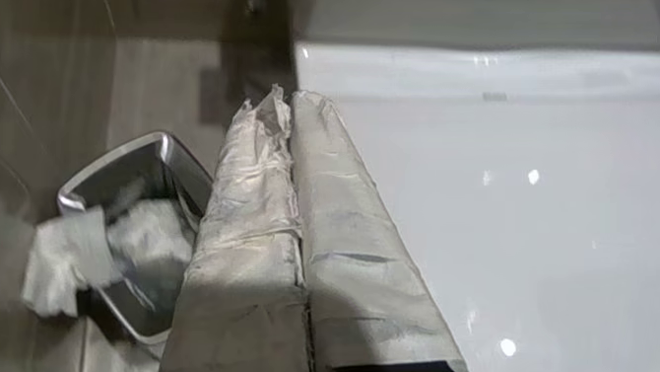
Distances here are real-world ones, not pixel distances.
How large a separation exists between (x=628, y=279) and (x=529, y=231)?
0.310ft

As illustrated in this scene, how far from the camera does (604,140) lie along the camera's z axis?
0.670 metres

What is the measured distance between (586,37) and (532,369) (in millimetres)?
342

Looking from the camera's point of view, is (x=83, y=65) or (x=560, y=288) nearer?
(x=560, y=288)

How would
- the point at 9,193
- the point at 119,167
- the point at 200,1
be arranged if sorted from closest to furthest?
the point at 9,193 → the point at 119,167 → the point at 200,1

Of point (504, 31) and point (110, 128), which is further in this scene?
point (110, 128)

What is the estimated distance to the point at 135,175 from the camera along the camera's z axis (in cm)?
79.5

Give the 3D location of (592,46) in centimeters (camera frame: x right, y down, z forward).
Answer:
(27.2, -14.8, 72.0)

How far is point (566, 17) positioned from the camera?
2.154 ft

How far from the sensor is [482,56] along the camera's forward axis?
0.705 m

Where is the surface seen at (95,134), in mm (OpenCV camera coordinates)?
(-372, -80, 964)

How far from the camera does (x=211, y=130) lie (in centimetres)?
109.0

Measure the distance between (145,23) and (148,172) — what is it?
40.0cm

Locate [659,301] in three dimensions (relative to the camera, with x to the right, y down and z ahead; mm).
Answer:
(287, 101, 625)

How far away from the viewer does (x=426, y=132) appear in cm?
63.9

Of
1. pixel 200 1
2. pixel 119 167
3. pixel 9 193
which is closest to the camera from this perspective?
pixel 9 193

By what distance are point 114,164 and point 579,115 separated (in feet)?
1.672

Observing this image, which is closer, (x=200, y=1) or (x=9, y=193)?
(x=9, y=193)

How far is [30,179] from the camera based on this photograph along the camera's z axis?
0.655m

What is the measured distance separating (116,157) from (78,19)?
237 mm

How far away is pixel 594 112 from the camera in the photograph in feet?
2.223

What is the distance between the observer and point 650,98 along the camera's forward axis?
697mm

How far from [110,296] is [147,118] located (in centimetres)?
46.9
